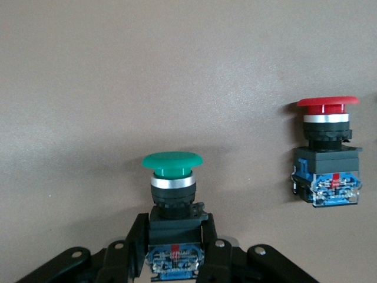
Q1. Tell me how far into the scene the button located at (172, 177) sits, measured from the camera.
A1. 13.9 centimetres

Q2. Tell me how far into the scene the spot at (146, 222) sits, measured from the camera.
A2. 14.9 centimetres

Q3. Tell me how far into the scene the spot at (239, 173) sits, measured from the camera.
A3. 18.3 centimetres

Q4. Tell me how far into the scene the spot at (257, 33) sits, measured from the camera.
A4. 17.6 centimetres

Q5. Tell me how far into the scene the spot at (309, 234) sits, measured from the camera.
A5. 18.9 centimetres

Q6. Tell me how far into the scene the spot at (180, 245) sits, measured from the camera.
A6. 13.9 centimetres

